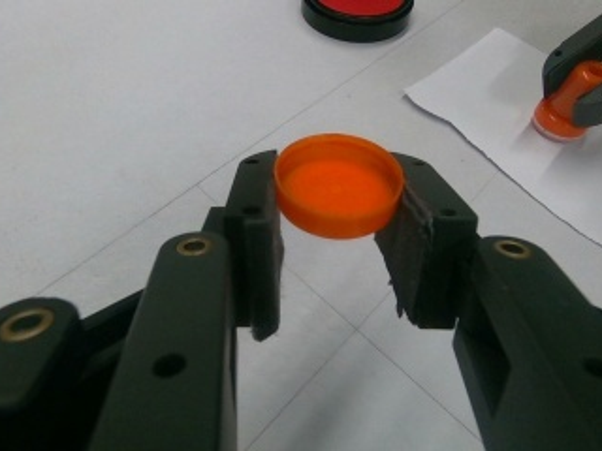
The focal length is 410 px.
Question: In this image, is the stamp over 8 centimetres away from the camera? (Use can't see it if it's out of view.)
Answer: yes

